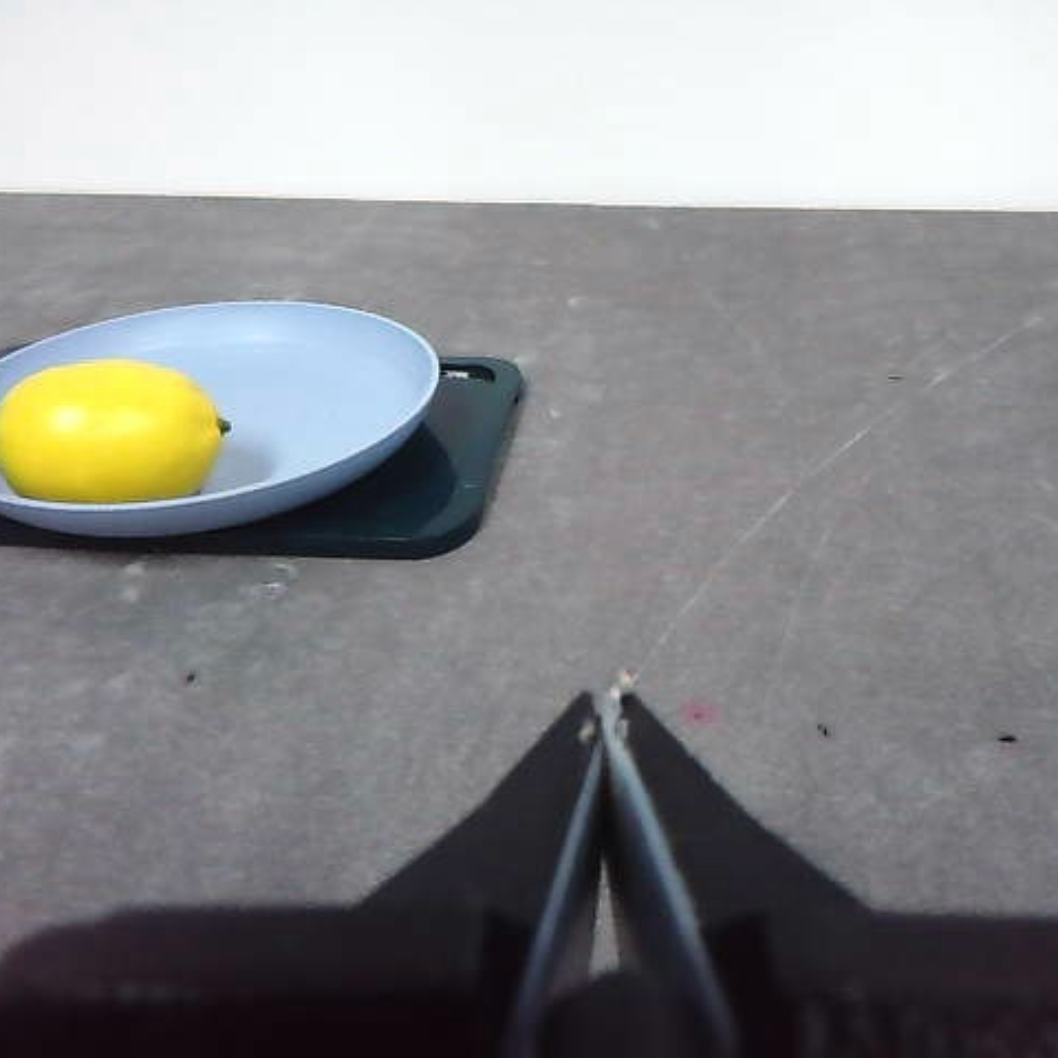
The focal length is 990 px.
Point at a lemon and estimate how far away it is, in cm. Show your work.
Position in the image: (95, 430)
Opposite edges: (103, 360), (103, 501)
Size in the image = 501 - 360 = 141 px
Real size ≈ 5.1 cm
Depth = focal length * real size / size in the image = 990 * 5.1 / 141 = 35.8 cm
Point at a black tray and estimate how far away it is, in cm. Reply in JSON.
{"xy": [419, 505], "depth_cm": 38.3}
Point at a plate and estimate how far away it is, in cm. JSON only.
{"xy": [320, 386], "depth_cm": 45.8}
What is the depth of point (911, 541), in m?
0.372
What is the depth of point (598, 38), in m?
0.677
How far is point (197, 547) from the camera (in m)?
0.369
